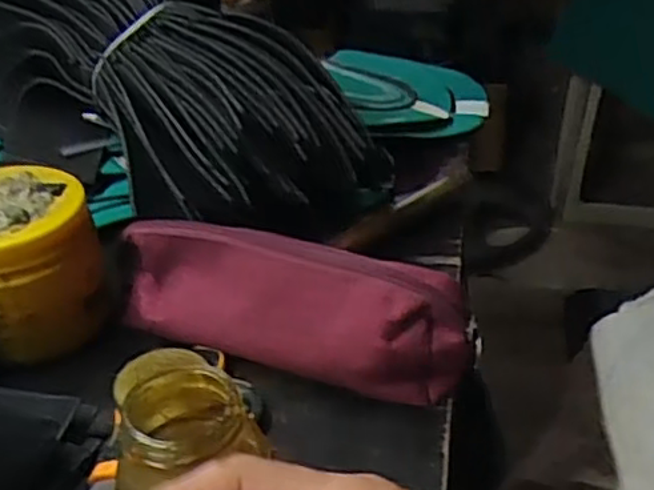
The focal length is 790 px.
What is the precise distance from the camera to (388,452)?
0.413 metres

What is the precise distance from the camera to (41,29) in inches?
25.39

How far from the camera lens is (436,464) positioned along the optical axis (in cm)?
40.8

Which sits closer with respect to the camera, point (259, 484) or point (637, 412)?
point (259, 484)

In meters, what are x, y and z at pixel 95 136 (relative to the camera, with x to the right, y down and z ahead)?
(-0.187, -0.087, 0.632)

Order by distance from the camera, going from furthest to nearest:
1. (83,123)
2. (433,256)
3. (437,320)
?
(83,123)
(433,256)
(437,320)

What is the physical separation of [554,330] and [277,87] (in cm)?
112.1

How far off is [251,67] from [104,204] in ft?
0.530

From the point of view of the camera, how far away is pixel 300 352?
1.442ft

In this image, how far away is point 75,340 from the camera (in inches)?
19.22

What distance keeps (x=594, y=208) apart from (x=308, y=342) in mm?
1554

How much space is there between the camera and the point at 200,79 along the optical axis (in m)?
0.567

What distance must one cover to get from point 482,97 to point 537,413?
88.3cm

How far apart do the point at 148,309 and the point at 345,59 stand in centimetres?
41.3

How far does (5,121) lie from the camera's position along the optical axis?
648 mm

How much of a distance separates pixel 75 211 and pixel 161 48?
0.620ft

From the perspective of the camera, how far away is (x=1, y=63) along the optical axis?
66.0 centimetres

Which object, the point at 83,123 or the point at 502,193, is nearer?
the point at 83,123

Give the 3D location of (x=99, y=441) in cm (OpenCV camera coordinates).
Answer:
(-12.4, 10.7, 42.7)

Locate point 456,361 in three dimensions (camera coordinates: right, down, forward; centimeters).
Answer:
(7.1, 6.4, 43.2)

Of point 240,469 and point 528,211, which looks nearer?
point 240,469

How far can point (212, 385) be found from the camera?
355 mm

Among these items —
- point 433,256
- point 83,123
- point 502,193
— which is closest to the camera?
point 433,256
